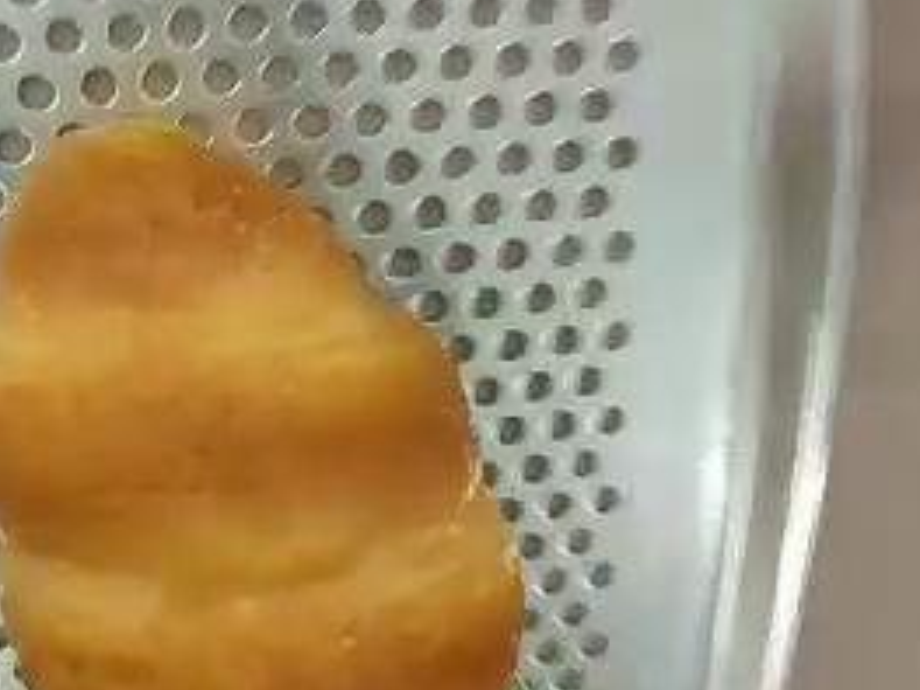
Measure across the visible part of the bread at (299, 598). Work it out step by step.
Actual size: about 4.3 cm
Edge pixels: (21, 660), (510, 552)
Apparent size = sqrt((510 - 21)^2 + (660 - 552)^2) = 501 px
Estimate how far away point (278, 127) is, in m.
0.168
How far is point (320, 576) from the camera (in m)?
0.099
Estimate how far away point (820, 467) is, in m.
0.187
